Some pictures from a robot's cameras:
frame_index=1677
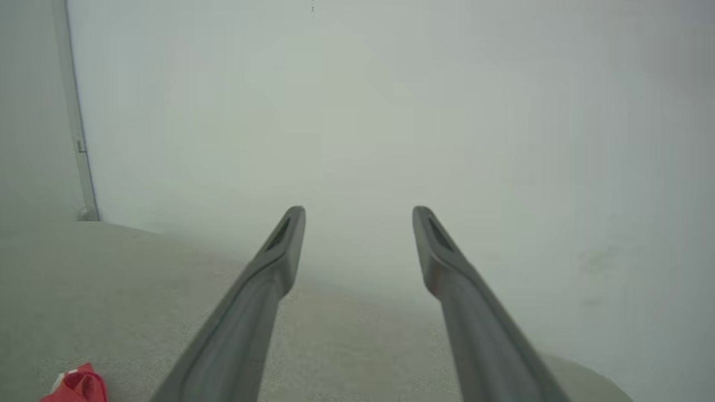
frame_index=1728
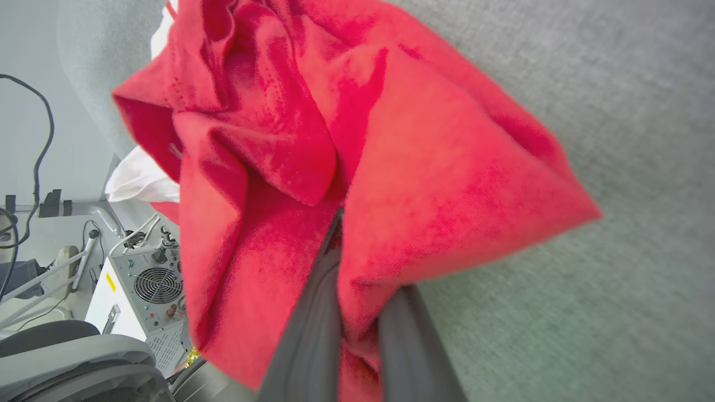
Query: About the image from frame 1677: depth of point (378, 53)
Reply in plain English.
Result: It's about 53.7 cm away.
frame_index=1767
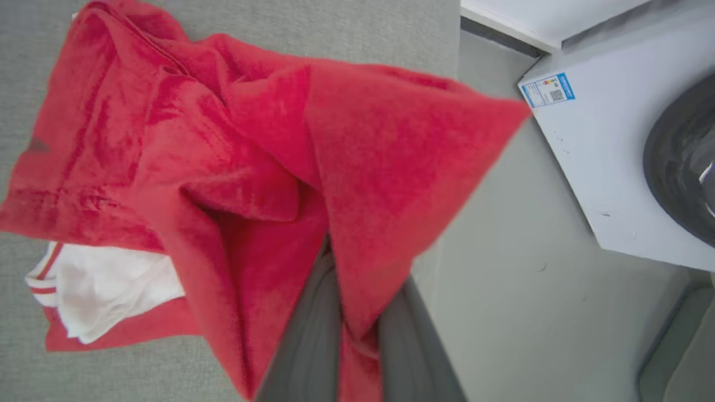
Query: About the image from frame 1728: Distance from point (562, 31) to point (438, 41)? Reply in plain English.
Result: Straight line: 3.8 cm.
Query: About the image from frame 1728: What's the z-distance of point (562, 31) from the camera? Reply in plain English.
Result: I'd estimate 8.3 cm.
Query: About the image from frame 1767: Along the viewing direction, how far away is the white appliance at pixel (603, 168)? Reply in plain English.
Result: I'd estimate 61.9 cm.
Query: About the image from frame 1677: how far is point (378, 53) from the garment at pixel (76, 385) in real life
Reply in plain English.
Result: Looks like 62.7 cm.
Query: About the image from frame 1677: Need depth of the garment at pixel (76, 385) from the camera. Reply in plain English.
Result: Maybe 23.2 cm.
